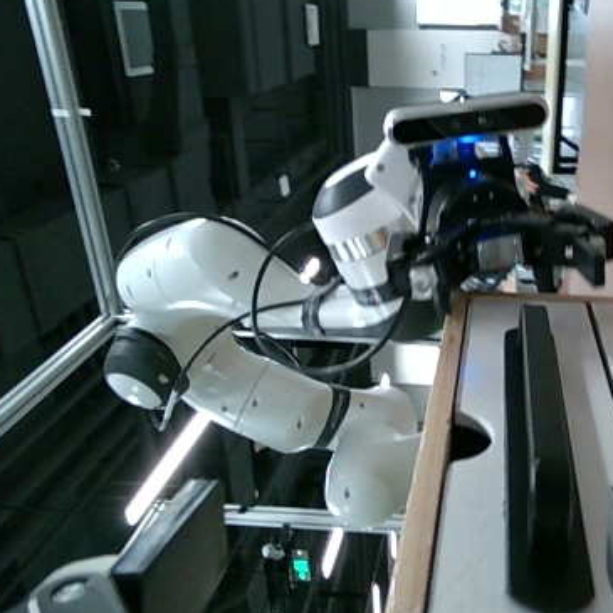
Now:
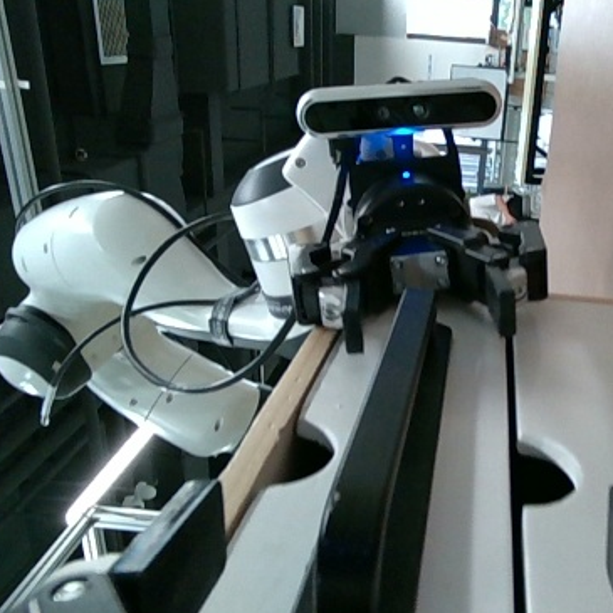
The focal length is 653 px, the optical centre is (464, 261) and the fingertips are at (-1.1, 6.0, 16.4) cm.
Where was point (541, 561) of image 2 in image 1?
out of view
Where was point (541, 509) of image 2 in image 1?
out of view
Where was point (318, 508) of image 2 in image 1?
[496, 475]
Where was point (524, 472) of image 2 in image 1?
out of view
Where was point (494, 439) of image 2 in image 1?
[606, 416]
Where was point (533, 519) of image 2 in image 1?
out of view
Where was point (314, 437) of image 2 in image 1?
[469, 425]
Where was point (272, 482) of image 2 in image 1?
[452, 459]
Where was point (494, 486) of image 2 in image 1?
out of view
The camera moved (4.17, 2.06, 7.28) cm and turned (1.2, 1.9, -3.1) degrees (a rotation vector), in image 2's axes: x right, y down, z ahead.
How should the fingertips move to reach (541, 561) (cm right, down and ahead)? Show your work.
In image 1: out of view, so can't triangulate
Depth by eye ~ 17.4 cm
Right of the camera = (x - centre x) * depth / focal length = (541 - 464) * 17.4 / 653 = 2.1 cm
Down from the camera = (y - centre y) * depth / focal length = (561 - 261) * 17.4 / 653 = 8.0 cm
Offset = (right, down, depth) - fingertips = (2.1, 8.0, 17.4) - (-1.1, 6.0, 16.4) = (3.2, 2.0, 1.0) cm
Between the fingers? no
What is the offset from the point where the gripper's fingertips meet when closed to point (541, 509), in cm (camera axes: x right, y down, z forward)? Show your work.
In image 1: out of view, so can't triangulate
Depth by eye ~ 19.4 cm
Right of the camera = (x - centre x) * depth / focal length = (541 - 464) * 19.4 / 653 = 2.3 cm
Down from the camera = (y - centre y) * depth / focal length = (509 - 261) * 19.4 / 653 = 7.4 cm
Offset = (right, down, depth) - fingertips = (2.3, 7.4, 19.4) - (-1.1, 6.0, 16.4) = (3.4, 1.4, 3.0) cm
Between the fingers? no
